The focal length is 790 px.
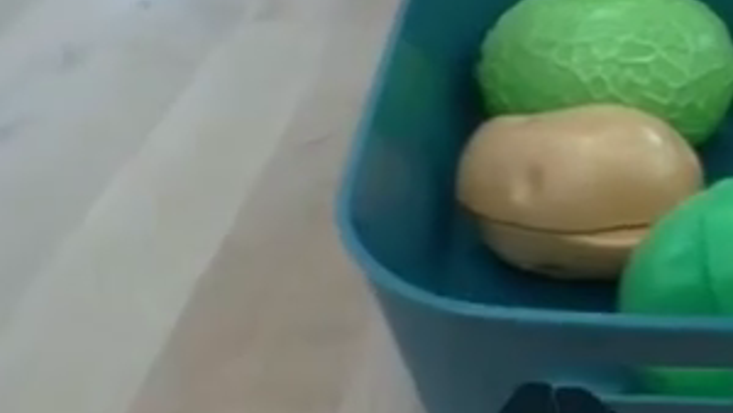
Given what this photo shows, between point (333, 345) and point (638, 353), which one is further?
point (333, 345)

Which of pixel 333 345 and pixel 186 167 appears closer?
pixel 333 345

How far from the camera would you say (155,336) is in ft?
0.665

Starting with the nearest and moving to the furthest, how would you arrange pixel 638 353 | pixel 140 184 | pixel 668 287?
1. pixel 638 353
2. pixel 668 287
3. pixel 140 184

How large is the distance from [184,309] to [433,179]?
2.81 inches

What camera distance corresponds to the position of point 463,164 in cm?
19.6

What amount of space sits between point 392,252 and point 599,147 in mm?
52

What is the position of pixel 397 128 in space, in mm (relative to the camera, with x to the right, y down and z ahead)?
(8, -17, 183)

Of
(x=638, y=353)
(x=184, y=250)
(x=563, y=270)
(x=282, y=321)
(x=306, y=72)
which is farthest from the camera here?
(x=306, y=72)

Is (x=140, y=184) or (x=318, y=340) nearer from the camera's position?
(x=318, y=340)

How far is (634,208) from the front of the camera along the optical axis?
16.8 cm

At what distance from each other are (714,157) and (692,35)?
0.038 metres

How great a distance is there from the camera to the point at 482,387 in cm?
13.1

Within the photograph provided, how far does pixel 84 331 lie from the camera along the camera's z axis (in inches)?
8.16

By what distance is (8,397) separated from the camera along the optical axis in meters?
0.194

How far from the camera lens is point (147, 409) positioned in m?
0.185

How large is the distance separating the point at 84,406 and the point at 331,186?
0.091 m

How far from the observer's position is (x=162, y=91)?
0.296 metres

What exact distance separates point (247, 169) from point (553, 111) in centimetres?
9.8

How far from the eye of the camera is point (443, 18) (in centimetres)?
21.7

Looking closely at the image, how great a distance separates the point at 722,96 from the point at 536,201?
2.57 inches

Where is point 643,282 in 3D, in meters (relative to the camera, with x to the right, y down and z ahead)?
(0.051, 0.014, 0.140)

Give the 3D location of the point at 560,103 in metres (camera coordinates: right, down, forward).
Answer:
(0.050, -0.026, 0.201)
